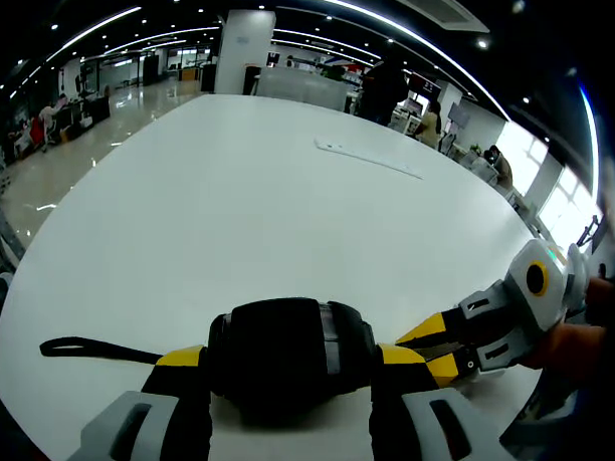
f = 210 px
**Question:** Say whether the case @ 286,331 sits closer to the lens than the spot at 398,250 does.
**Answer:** yes

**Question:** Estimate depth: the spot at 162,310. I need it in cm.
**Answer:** 13.1cm from the camera.

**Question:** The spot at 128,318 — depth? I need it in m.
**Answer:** The depth is 0.115m.

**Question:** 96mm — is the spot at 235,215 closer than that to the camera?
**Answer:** no

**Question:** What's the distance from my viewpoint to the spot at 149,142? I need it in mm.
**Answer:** Its depth is about 318mm.

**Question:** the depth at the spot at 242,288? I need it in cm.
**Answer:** The depth is 16.8cm.

